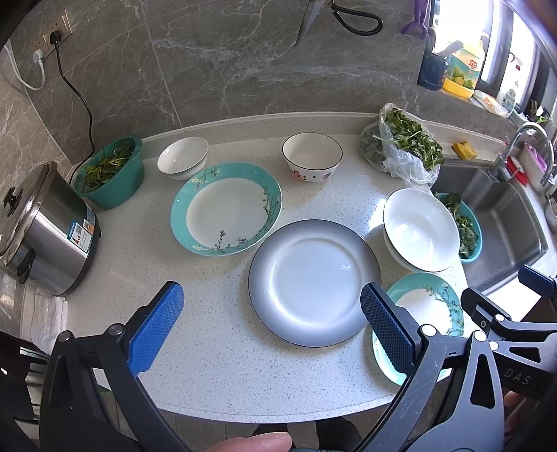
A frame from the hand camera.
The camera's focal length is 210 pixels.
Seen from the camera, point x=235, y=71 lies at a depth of 0.418m.
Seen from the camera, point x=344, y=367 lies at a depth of 0.289m.
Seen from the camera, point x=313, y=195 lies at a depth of 0.475m.
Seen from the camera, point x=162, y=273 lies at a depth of 0.400m.
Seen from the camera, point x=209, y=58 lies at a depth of 0.375m.
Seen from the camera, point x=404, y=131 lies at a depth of 0.460m.
